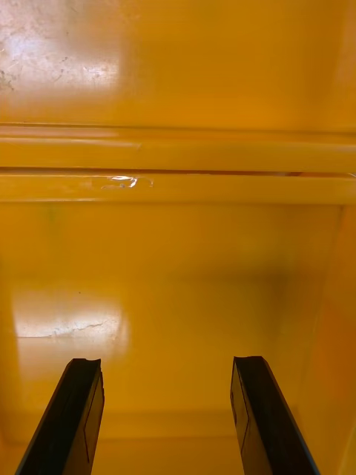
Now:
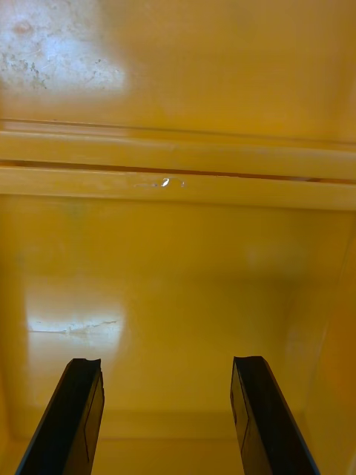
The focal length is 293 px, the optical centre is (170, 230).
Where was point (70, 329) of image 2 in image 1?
[56, 334]
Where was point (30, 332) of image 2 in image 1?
[17, 338]
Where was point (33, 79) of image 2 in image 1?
out of view
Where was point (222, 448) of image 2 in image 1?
[217, 445]
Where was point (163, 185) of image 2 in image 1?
[131, 185]
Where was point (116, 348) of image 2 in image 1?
[104, 350]
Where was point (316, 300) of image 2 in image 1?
[304, 294]
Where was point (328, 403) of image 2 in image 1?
[320, 397]
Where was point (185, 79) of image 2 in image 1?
[156, 73]
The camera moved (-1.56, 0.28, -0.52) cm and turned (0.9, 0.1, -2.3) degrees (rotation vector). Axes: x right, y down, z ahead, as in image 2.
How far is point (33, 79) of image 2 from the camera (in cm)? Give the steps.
In image 1: out of view, so can't triangulate
Depth: about 19.5 cm
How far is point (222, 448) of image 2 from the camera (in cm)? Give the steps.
In image 1: (217, 445)
Lens distortion: too large to triangulate
Depth: about 30.6 cm
